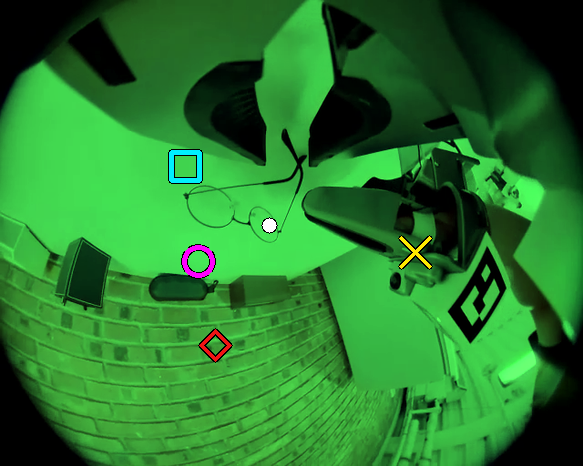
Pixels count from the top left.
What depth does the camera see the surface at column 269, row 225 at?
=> 246 mm
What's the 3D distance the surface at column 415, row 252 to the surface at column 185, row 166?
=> 221 mm
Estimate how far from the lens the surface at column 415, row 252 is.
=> 77 mm
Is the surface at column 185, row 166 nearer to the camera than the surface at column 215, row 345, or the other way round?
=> the surface at column 185, row 166
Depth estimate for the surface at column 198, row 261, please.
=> 287 mm
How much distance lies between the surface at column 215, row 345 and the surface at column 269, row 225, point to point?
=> 442 mm
